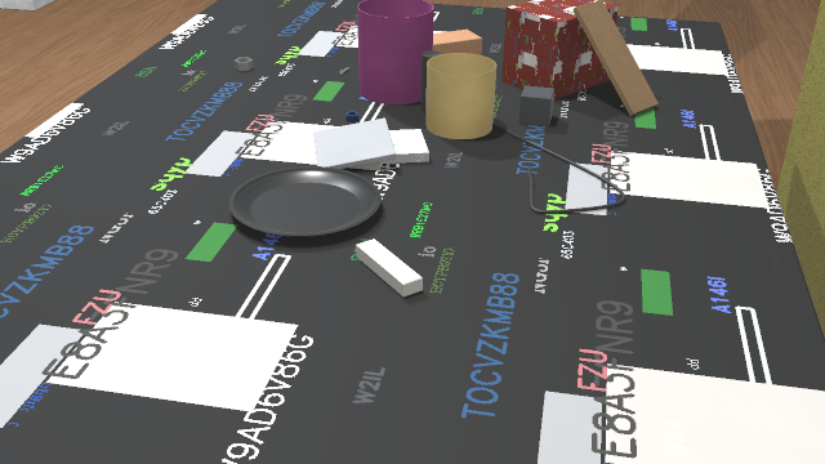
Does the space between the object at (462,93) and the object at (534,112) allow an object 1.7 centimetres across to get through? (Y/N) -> Y
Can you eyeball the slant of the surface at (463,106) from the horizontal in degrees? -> 89
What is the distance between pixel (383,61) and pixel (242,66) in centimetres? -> 20.4
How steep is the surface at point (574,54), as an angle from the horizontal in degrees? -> 90
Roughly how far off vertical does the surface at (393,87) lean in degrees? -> 1
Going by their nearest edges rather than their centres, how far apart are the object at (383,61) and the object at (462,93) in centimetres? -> 4.4
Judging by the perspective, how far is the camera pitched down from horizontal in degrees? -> 29
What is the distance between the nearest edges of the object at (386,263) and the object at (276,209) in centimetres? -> 2.8
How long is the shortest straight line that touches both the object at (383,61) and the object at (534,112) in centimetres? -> 11.0
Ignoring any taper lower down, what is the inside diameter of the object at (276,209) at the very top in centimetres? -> 12.3
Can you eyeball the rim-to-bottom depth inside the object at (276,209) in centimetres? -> 0.8
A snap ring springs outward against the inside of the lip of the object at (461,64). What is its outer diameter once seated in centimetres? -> 6.7
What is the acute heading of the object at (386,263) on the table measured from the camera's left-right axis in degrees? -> 57
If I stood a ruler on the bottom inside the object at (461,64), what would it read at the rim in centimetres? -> 6.3
